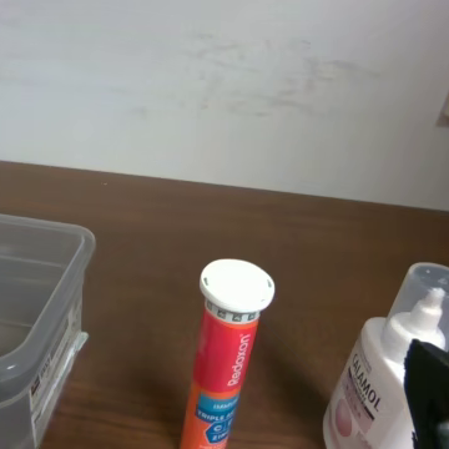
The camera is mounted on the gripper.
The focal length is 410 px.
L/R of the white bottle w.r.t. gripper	Right.
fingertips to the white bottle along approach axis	82 mm.
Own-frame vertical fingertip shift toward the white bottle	Down.
